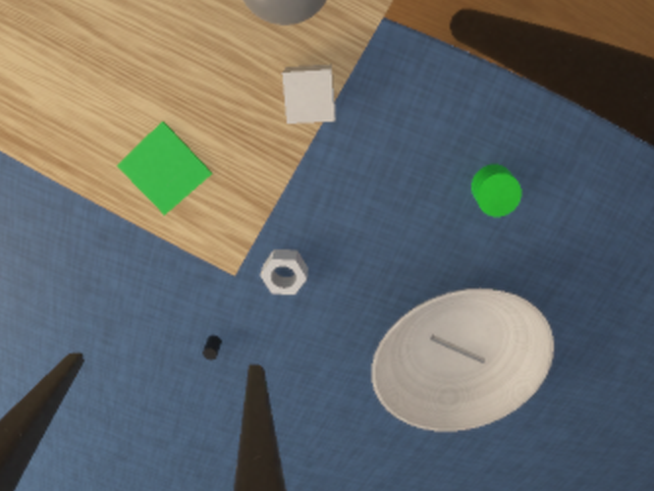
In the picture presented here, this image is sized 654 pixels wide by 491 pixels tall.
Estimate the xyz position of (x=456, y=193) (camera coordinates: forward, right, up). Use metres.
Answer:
(0.397, 0.100, 0.039)

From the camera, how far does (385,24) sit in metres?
0.339

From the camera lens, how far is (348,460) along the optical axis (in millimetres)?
546

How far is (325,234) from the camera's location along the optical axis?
0.417 m

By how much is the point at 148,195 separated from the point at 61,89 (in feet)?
0.365

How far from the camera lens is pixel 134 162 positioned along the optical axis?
0.389 metres

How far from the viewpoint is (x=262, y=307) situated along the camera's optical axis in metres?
0.452

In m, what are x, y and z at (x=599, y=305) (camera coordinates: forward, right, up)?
(0.443, 0.253, -0.057)

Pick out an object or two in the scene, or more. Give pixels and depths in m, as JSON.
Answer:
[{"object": "tile", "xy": [163, 167], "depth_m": 0.391}, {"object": "nut", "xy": [283, 281], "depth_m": 0.430}, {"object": "block", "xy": [309, 93], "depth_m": 0.340}, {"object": "cylinder", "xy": [495, 189], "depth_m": 0.372}, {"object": "cap", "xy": [213, 348], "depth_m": 0.453}, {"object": "bowl", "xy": [454, 378], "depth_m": 0.479}]

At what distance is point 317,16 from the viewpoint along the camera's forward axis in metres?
0.338

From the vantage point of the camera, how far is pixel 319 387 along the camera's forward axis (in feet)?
1.622

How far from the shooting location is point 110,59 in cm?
35.3
